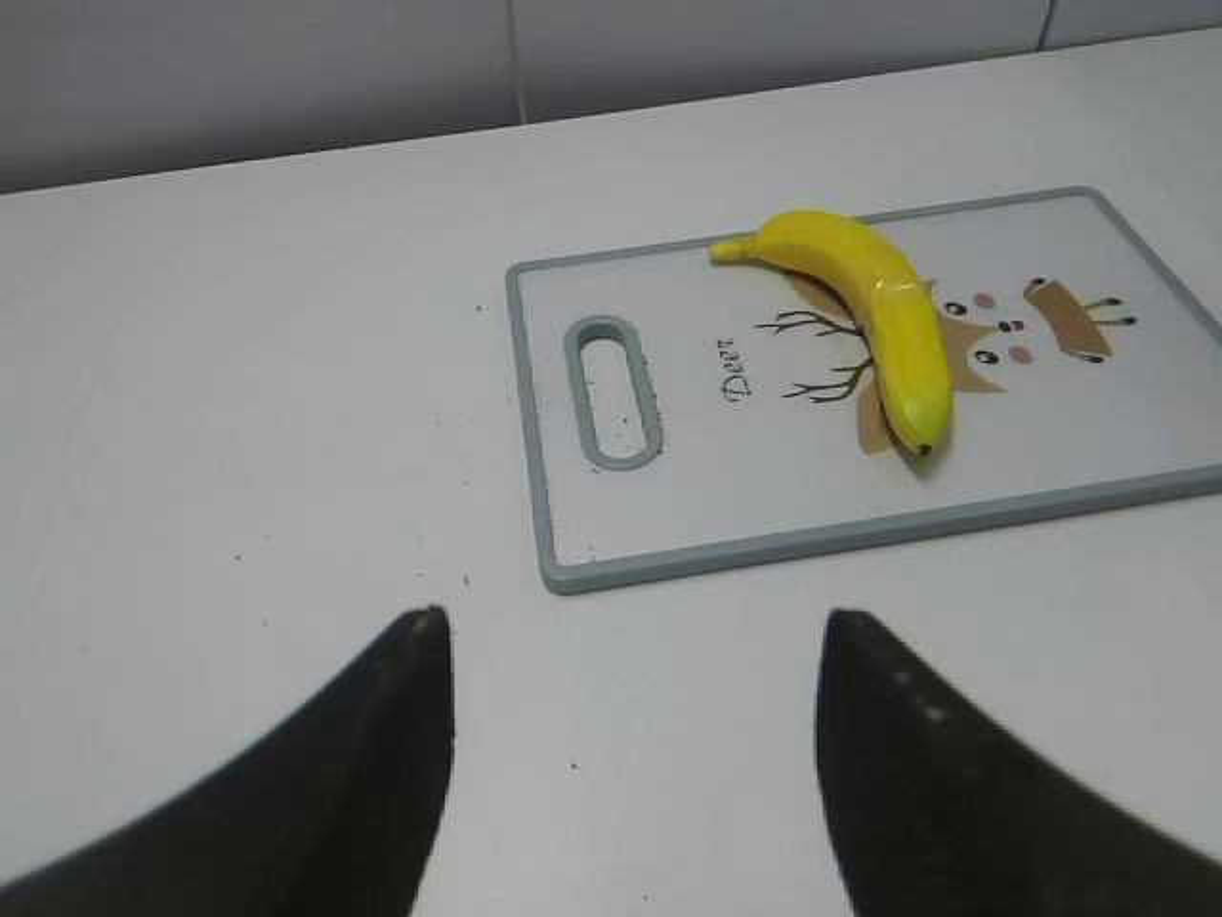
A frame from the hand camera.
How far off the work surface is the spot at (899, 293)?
Its height is 38 mm.
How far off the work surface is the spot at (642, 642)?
It's 0 mm up.
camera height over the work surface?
It's 355 mm up.
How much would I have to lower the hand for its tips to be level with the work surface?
The drop is 243 mm.
